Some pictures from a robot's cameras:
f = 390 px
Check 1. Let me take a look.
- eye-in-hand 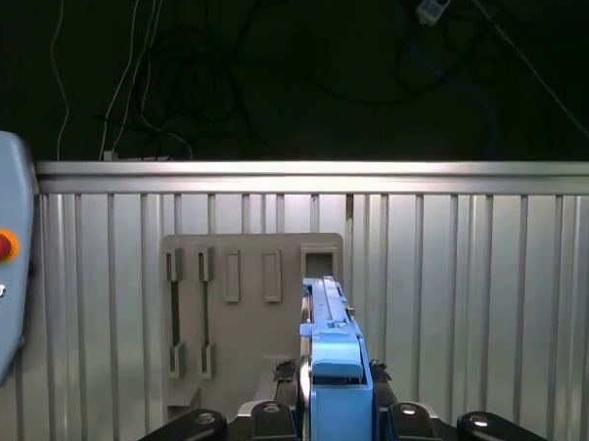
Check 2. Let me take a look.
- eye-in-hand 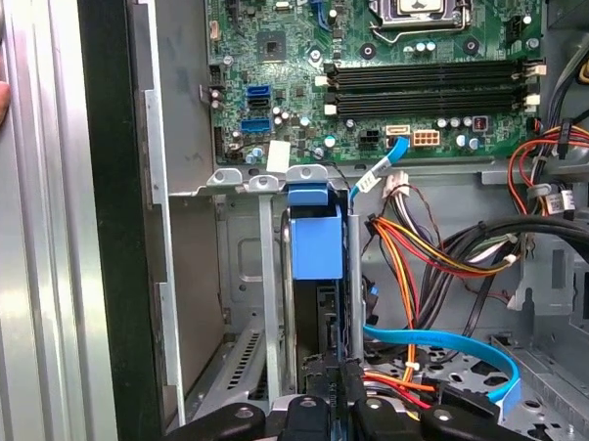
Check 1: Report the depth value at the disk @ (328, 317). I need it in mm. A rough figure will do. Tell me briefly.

The disk @ (328, 317) is at a depth of 182 mm.

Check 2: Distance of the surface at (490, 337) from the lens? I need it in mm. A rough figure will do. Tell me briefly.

The depth of the surface at (490, 337) is 315 mm.

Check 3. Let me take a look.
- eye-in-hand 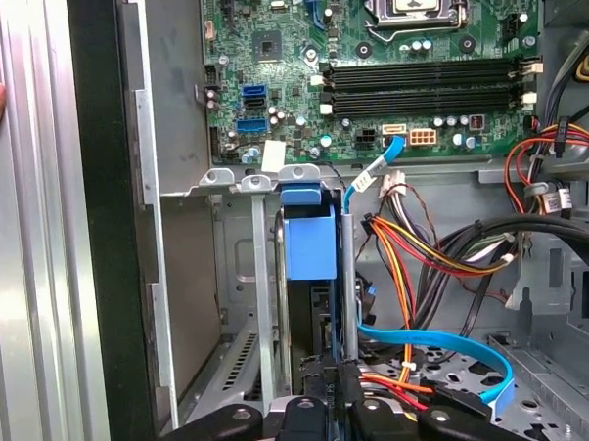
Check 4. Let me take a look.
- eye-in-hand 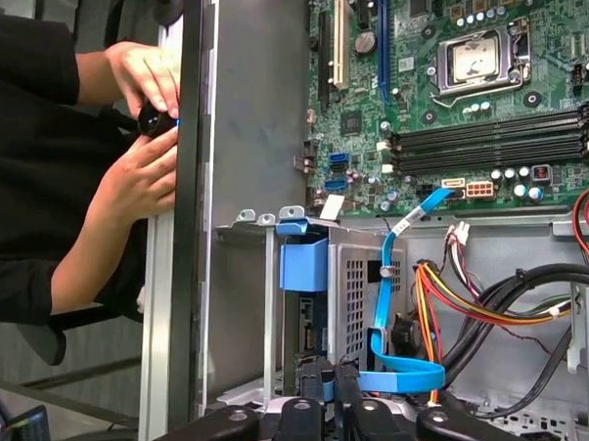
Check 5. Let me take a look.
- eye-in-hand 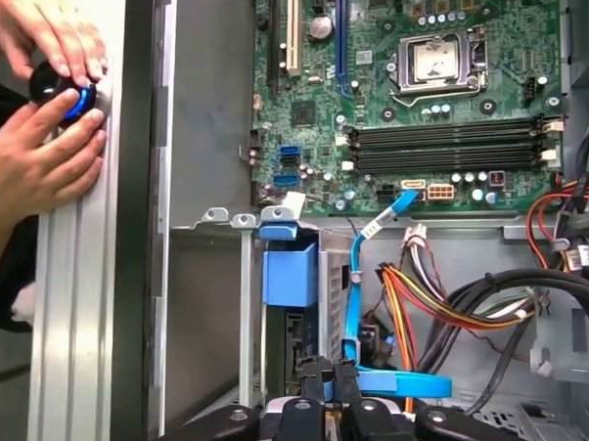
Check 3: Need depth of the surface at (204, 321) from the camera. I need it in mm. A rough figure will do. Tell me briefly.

The surface at (204, 321) sits 277 mm from the camera.

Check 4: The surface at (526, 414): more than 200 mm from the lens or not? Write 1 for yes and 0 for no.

1

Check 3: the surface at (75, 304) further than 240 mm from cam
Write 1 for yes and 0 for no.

1

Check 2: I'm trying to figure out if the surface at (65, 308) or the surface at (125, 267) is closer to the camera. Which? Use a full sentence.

Of the surface at (65, 308) and the surface at (125, 267), the lower depth value goes to the surface at (125, 267).

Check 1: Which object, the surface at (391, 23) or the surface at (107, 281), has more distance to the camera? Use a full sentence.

Between the surface at (391, 23) and the surface at (107, 281), the object deeper in the scene is the surface at (391, 23).

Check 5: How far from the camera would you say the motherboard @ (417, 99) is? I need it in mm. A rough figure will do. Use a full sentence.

In camera coordinates, the motherboard @ (417, 99) has a depth of 309 mm.

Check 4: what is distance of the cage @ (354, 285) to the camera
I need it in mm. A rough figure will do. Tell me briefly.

The depth of the cage @ (354, 285) is 245 mm.

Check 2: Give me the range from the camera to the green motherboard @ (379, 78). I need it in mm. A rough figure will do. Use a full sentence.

Measured from the camera, the green motherboard @ (379, 78) is 285 mm away.

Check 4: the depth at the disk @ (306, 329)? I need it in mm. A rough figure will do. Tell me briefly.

The disk @ (306, 329) appears at a camera distance of 218 mm.

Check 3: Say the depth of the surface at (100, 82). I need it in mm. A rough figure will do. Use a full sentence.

Looking through the camera, the surface at (100, 82) is about 146 mm away.

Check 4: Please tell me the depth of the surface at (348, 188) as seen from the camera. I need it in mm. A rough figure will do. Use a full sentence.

The surface at (348, 188) has a depth from the camera of 363 mm.

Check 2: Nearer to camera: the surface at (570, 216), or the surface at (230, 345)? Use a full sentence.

In the depth comparison of the surface at (570, 216) and the surface at (230, 345), the closer one is the surface at (570, 216).

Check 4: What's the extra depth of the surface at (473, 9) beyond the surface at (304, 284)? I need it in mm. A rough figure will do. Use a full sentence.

The surface at (473, 9) is more remote from the camera than the surface at (304, 284) by 99 mm.

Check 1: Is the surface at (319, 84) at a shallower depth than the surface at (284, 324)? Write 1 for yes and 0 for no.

0

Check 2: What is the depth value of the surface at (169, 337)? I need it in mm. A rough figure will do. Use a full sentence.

The range from the camera to the surface at (169, 337) is 160 mm.

